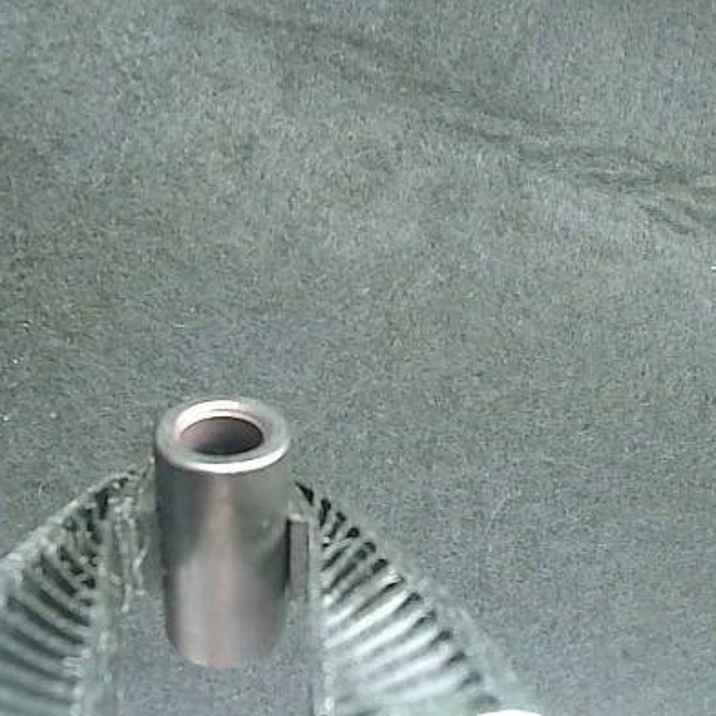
[request] Edge to edge, how wide is the upright grey sleeve, in cm? Leave out the unit.
[reply] 1.8
[request] Give an estimate of the overall length of the upright grey sleeve. (Unit: cm) Leave out the unit.
[reply] 4.1
